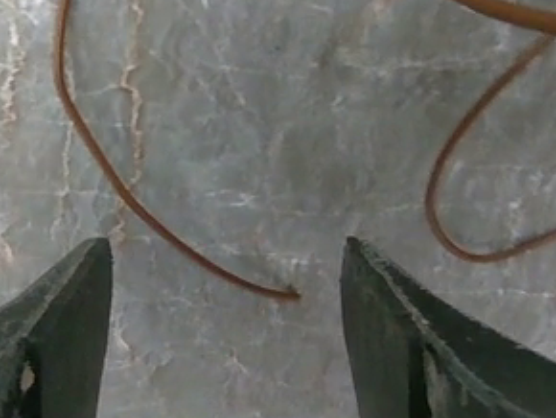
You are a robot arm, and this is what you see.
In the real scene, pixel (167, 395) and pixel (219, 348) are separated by 2 centimetres, point to point.
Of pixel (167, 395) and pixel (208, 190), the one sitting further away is pixel (167, 395).
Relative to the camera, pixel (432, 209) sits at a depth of 16 centimetres.
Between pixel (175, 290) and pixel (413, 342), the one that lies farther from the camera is pixel (175, 290).
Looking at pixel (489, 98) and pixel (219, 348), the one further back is pixel (219, 348).
